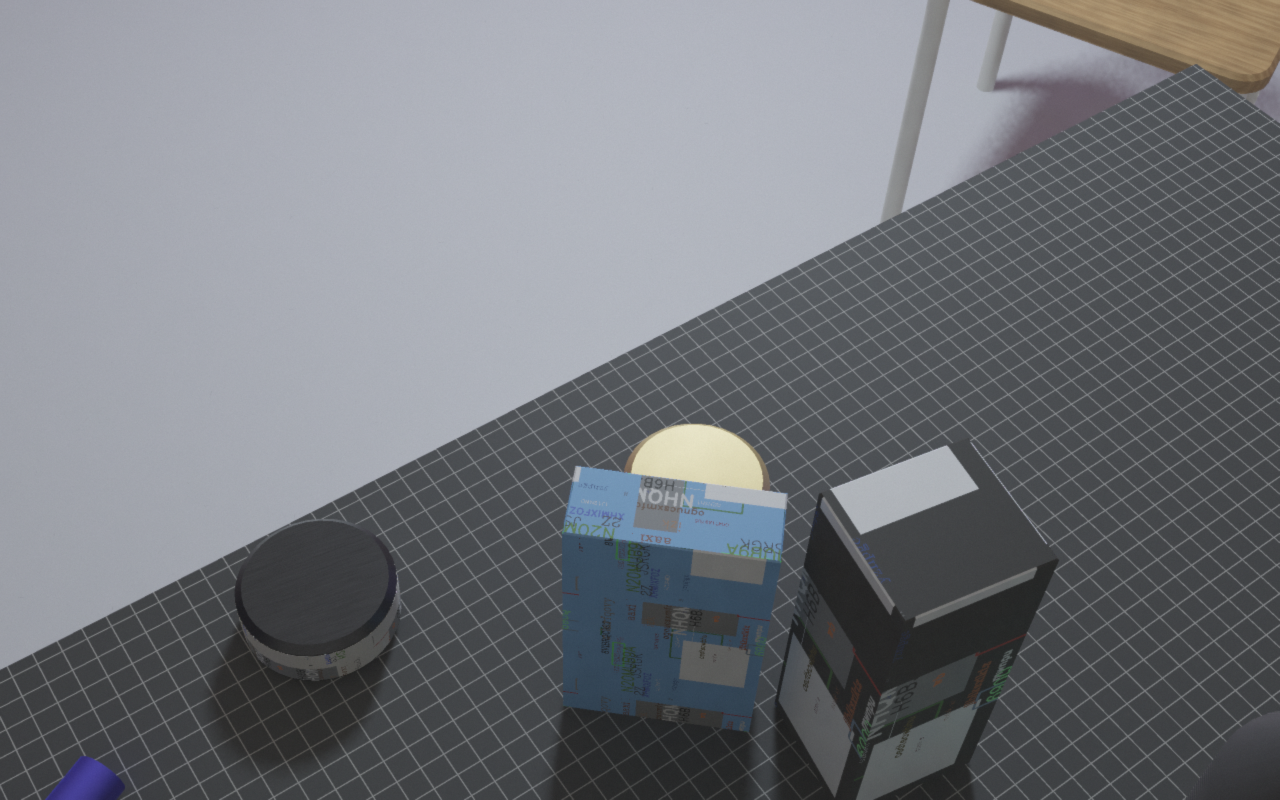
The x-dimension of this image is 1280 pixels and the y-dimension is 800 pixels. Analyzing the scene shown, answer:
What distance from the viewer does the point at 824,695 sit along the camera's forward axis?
74.5 centimetres

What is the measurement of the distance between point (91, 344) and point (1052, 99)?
1.51 metres

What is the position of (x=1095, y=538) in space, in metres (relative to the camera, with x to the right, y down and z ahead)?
(0.263, 0.080, 0.894)

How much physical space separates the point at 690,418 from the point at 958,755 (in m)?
0.26

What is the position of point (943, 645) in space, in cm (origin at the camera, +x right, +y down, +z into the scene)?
(13.1, 10.6, 66.7)

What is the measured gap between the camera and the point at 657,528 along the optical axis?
692 mm

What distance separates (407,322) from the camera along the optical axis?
2.14 m

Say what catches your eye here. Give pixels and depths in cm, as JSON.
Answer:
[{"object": "box", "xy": [667, 596], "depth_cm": 71.8}]

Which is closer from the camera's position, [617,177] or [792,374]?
[792,374]

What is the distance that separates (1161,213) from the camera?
106.8cm

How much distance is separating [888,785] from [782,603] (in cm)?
12.6

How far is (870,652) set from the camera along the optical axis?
0.67m

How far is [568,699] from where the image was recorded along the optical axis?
2.650 feet

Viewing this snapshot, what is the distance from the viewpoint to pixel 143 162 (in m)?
2.32

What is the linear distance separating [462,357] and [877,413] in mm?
1220

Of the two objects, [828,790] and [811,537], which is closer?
[811,537]

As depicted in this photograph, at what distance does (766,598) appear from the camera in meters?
0.71

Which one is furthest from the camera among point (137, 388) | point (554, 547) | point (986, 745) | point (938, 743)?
point (137, 388)
